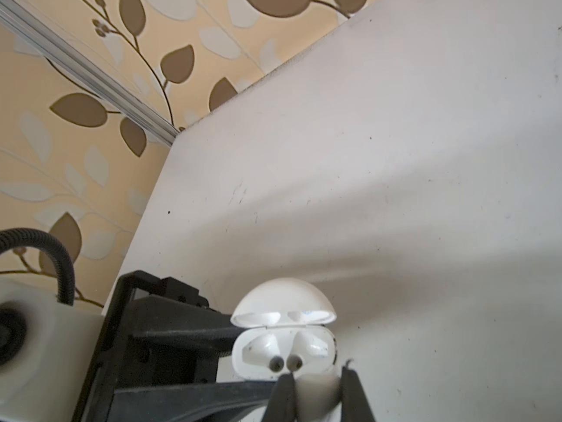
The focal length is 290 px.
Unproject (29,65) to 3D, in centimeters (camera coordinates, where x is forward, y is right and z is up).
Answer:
(62.8, -46.9, 25.5)

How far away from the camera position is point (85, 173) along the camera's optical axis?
0.654 m

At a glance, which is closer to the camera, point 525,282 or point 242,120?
point 525,282

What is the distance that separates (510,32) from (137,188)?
0.723 metres

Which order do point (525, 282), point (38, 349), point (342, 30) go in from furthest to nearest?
point (342, 30) > point (525, 282) > point (38, 349)

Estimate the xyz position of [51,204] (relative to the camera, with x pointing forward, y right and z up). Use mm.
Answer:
(601, -419, 9)

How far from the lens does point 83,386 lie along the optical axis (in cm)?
15.8

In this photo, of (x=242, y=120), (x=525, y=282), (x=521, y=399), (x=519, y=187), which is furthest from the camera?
(x=242, y=120)

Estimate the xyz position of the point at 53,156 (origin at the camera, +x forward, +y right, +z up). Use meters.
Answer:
(0.621, -0.428, 0.095)

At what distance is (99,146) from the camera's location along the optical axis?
26.96 inches

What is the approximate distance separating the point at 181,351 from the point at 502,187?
0.780ft

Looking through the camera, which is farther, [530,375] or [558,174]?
[558,174]

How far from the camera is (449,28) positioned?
305 mm

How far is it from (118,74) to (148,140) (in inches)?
5.55

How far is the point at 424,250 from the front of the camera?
0.211m

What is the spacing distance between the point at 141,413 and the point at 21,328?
0.188 feet

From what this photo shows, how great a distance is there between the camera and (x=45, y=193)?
1.964 feet

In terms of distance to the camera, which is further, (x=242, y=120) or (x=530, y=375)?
(x=242, y=120)

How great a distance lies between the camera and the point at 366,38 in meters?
0.404

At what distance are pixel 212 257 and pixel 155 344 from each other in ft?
0.771

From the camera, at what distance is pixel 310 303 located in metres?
0.128

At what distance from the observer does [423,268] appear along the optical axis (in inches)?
8.11

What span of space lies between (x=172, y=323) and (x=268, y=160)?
297 mm
